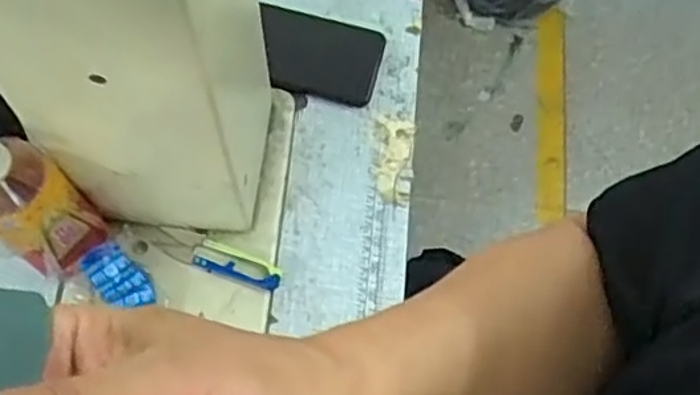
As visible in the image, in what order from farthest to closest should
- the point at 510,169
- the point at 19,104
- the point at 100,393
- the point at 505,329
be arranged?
the point at 510,169
the point at 19,104
the point at 505,329
the point at 100,393

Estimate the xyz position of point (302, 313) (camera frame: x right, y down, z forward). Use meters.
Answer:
(-0.042, 0.101, 0.666)

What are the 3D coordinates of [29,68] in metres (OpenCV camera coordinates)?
(-0.188, -0.076, 0.452)

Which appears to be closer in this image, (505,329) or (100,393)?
(100,393)

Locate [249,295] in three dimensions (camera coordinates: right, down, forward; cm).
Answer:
(-8.8, 8.5, 66.4)

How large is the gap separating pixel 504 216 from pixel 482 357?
118.8cm

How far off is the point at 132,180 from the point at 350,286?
0.209m

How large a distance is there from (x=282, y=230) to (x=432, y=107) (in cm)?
92.3

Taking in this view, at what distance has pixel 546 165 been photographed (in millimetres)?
1506

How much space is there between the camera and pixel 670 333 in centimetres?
30.3

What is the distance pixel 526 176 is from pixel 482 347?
122.2 cm

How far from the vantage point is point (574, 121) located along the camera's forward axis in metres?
1.521

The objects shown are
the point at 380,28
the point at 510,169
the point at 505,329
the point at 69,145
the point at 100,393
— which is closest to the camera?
the point at 100,393

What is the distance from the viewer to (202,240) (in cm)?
67.6

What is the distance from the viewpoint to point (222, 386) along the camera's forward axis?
0.223 m

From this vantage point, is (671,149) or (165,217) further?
(671,149)

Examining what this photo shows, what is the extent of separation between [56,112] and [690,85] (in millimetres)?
1370

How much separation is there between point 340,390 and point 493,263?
135 millimetres

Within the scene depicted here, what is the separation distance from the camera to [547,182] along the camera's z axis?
150.9cm

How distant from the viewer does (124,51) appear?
0.422 m

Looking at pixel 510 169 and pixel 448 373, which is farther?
pixel 510 169

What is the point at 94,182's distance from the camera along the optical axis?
61.2 cm

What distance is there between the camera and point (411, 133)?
2.397 ft
